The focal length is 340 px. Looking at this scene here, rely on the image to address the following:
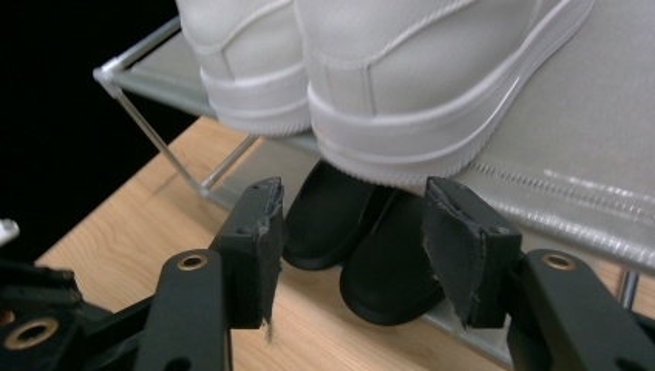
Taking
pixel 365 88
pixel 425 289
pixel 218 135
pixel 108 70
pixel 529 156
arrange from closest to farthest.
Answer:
pixel 365 88 → pixel 529 156 → pixel 425 289 → pixel 108 70 → pixel 218 135

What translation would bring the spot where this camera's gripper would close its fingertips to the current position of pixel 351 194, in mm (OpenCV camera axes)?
(18, 3, 253)

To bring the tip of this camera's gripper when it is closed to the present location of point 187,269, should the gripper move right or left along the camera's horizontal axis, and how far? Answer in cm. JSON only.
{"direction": "left", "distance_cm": 3.6}

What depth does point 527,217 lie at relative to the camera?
140 mm

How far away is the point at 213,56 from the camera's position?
0.165 meters

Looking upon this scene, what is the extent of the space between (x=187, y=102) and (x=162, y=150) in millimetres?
181

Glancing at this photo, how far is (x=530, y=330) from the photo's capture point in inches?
2.54

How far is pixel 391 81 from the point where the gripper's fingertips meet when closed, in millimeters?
52

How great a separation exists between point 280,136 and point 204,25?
0.068m

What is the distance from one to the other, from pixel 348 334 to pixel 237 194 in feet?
0.776

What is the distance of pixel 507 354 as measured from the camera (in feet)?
0.872

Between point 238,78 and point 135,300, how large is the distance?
0.346 meters

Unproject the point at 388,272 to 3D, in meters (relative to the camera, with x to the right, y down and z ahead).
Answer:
(0.055, 0.078, 0.300)

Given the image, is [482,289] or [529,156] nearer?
[482,289]

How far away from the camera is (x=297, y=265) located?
0.336 meters

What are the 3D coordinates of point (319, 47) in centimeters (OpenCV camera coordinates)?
(-0.3, -5.6, 13.6)

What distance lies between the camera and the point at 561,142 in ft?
0.514

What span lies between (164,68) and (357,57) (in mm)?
256

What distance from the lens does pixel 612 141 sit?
5.94 inches

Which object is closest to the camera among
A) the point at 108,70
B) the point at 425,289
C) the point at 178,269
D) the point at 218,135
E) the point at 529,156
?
the point at 178,269

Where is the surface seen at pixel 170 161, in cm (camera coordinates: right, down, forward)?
(-19.7, -3.0, 42.4)

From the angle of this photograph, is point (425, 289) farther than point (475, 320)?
Yes

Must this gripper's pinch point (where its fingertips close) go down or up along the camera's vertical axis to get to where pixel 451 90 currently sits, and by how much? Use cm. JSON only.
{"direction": "up", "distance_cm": 4.4}

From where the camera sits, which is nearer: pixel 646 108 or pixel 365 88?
pixel 365 88

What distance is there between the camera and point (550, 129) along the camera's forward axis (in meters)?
0.163

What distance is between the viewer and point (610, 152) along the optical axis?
14.8cm

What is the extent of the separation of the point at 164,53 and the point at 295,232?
0.226 meters
